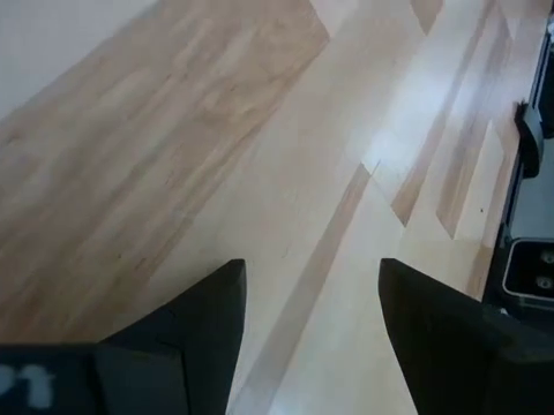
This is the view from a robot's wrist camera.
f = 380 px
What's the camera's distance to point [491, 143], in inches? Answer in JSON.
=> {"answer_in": 10}
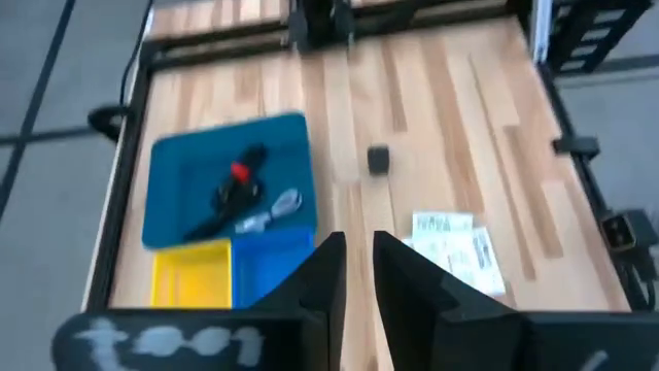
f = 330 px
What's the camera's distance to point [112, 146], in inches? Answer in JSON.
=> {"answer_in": 69}
